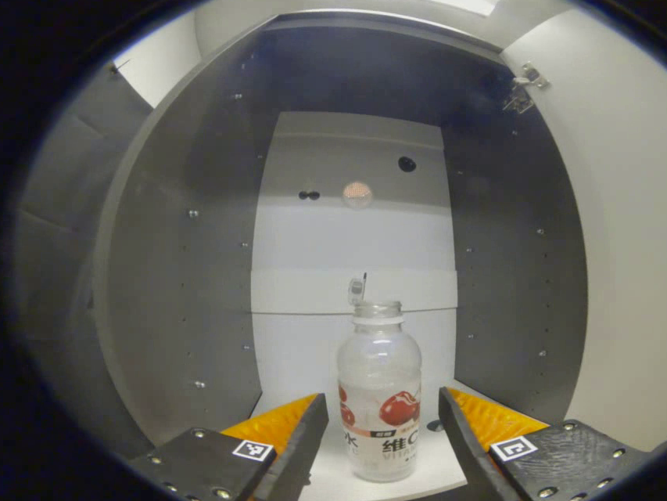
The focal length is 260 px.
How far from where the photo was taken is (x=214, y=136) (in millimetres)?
216

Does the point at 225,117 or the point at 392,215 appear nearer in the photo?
the point at 225,117

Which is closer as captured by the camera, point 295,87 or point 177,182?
point 177,182

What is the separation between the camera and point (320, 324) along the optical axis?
420 mm

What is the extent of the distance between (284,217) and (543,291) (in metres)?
0.42

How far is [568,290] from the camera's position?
0.563ft

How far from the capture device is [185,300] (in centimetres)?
18.8

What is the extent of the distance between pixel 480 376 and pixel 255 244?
18.39 inches

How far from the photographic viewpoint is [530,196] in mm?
239

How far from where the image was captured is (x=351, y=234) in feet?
1.48

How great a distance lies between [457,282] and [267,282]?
0.36 metres

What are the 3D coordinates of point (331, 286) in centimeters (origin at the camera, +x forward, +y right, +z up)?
(43.3, -0.4, -7.2)

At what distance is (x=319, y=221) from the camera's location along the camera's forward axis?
1.469ft

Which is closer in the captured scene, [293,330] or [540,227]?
[540,227]

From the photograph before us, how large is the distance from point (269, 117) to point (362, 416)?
52.4cm

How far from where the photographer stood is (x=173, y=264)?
17.1 centimetres

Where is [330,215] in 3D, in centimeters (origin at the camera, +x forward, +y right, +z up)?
(45.2, -0.7, 7.2)

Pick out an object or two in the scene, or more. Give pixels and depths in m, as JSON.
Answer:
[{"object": "cabinet", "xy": [191, 235], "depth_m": 0.202}, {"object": "bottle", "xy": [380, 399], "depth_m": 0.146}]
